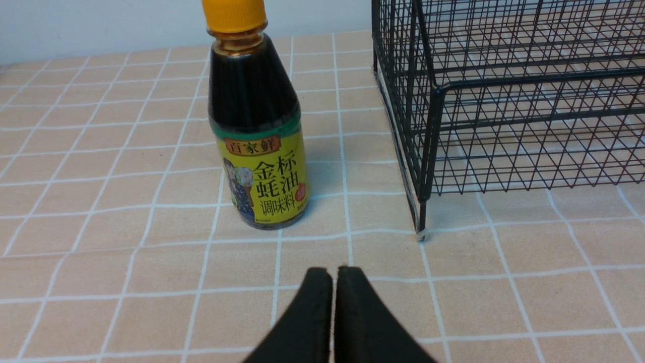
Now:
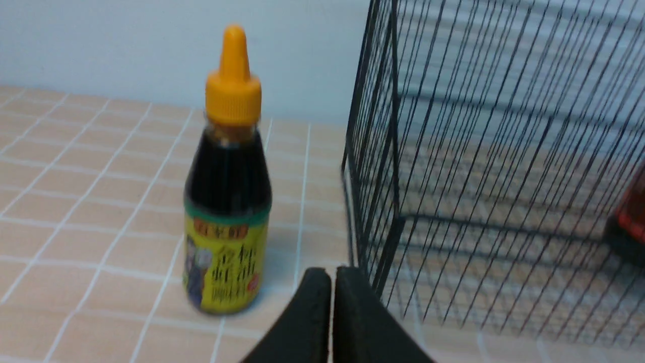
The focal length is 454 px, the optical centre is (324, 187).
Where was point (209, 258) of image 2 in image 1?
[250, 175]
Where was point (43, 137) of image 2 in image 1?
[74, 102]
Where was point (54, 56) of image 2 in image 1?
[64, 21]
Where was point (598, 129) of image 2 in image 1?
out of view
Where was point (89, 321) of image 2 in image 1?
[155, 255]
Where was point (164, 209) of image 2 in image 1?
[201, 143]
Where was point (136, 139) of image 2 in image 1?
[161, 85]
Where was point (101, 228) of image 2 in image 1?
[147, 171]
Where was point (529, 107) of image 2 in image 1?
out of view
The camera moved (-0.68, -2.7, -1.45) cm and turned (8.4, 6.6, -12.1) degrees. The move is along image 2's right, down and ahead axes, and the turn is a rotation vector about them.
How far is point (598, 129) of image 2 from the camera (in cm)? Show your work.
Same point in image 1: out of view, so can't triangulate
Depth by eye ≈ 64.3 cm
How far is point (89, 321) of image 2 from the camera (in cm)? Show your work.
Same point in image 1: (155, 255)
Lens distortion: small
Corrected for the turn = (155, 255) rotated by (-8.4, -6.6, 12.1) degrees = (68, 284)
Parallax in y = 284 − 321 = -37 px
Pixels from centre = 284 − 187 = 97 px
Depth = (focal length × move down − pixels from centre × move ahead) / parallax = (454 × (-2.7) − 97 × (-1.45)) / (-37) = (-1225.8 − (-140.65)) / (-37) = -1085.15 / (-37) = 29.3 cm
